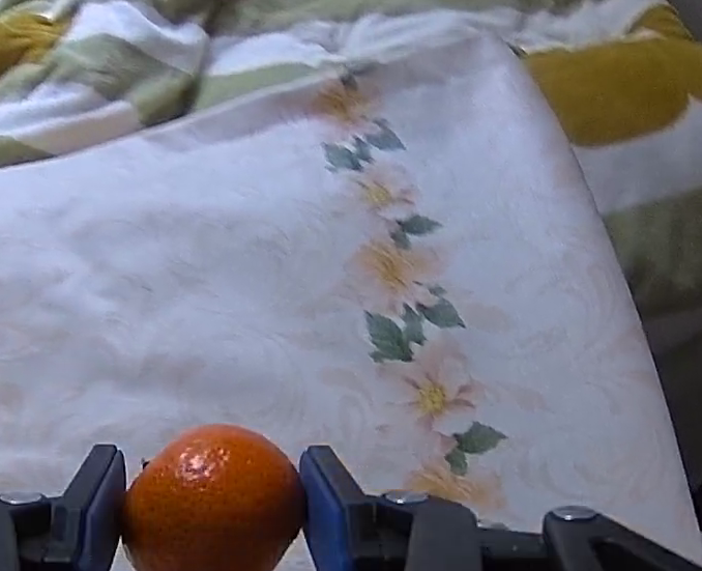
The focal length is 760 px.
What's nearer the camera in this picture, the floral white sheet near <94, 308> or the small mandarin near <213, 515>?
It looks like the small mandarin is nearer.
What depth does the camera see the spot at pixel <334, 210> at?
It's roughly 32.3 cm from the lens.
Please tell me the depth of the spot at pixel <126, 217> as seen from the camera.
Somewhere near 32.5 cm.
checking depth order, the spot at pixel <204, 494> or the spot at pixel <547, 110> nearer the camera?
The spot at pixel <204, 494> is in front.
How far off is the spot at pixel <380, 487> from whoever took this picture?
25.2 cm, roughly.
